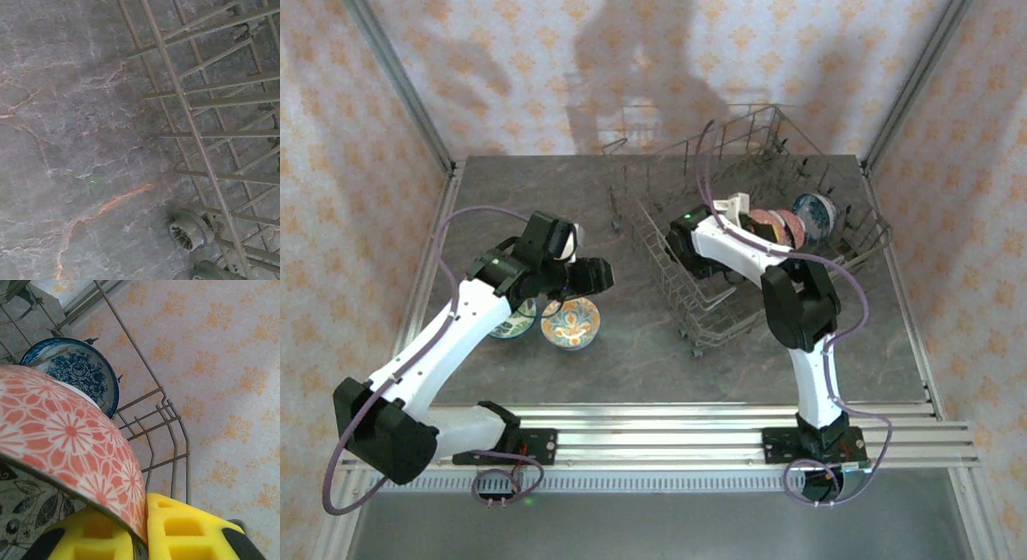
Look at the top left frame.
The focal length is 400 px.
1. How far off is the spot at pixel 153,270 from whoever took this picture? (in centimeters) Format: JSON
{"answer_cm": 32.5}
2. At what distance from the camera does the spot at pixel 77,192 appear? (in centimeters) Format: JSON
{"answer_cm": 28.9}
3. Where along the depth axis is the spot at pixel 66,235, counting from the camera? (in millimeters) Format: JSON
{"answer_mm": 283}
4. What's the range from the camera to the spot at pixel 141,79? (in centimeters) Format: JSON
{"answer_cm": 32.2}
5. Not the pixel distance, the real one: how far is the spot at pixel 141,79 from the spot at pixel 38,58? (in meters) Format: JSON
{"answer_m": 0.085}
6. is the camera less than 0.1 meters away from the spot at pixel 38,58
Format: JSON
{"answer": false}
